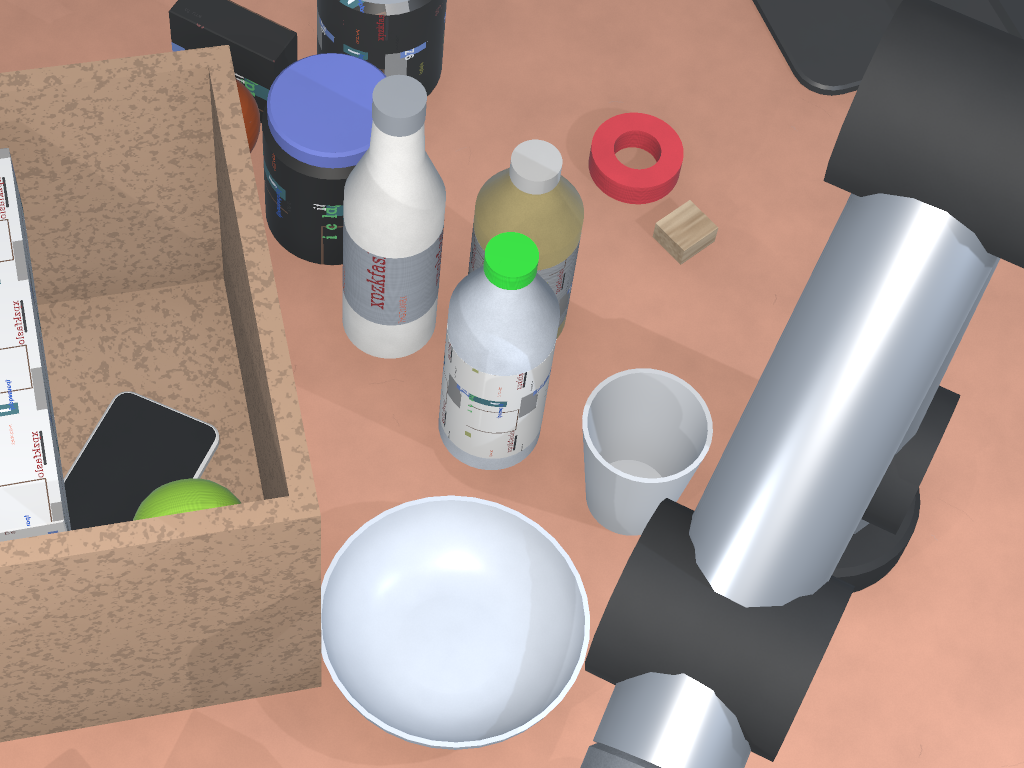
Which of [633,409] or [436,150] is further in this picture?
[436,150]

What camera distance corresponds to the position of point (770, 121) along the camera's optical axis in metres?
1.513

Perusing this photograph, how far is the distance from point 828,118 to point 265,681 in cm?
56.7

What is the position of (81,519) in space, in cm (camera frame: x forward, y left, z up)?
(131.1, 25.6, -8.1)

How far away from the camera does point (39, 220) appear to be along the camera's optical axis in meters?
1.316

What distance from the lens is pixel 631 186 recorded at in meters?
1.453

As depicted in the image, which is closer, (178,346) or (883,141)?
(883,141)

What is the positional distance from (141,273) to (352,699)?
0.324 m

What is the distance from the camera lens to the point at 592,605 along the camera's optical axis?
1.319 m

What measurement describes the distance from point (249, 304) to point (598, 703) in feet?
1.040

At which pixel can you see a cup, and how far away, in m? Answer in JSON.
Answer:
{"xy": [642, 444], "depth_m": 1.352}

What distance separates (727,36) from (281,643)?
582mm

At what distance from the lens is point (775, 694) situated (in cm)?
97.1

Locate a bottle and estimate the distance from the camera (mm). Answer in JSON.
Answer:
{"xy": [498, 357], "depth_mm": 1244}

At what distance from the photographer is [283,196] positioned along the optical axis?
137.4 centimetres

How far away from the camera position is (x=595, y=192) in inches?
57.95

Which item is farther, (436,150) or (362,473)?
(436,150)

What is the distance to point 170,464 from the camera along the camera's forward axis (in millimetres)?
1333

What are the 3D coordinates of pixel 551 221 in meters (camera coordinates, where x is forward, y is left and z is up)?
(1.297, -0.023, 0.096)
